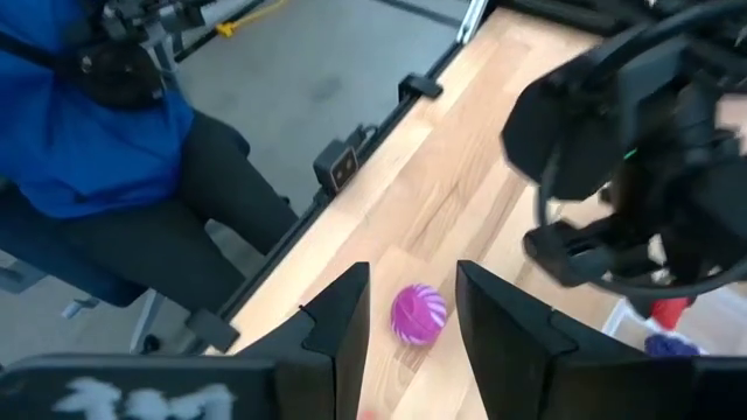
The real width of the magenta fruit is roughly 5.3 cm.
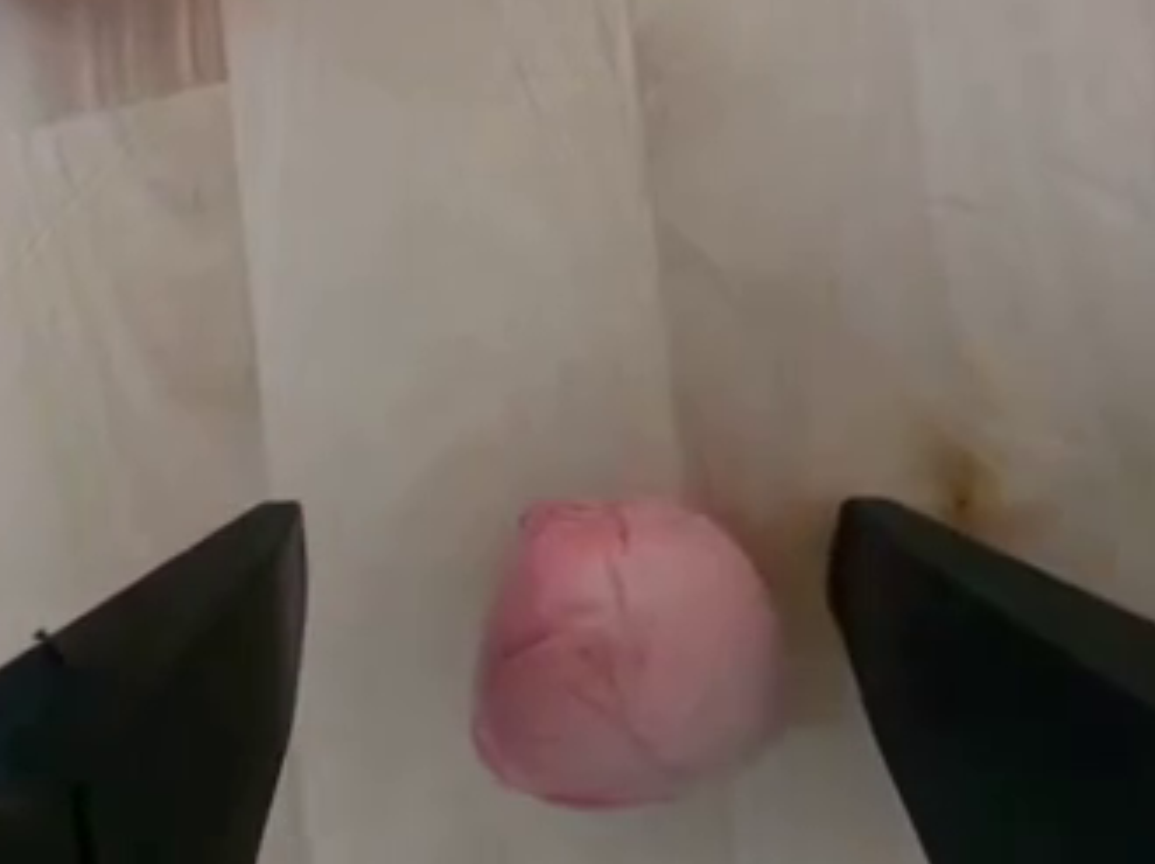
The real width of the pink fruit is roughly 2.6 cm.
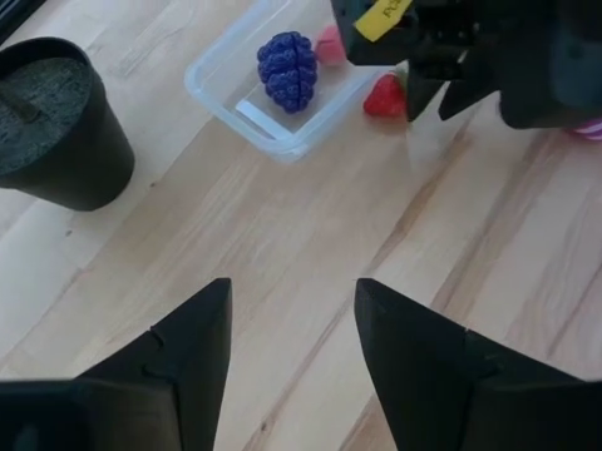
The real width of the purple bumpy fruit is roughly 4.6 cm.
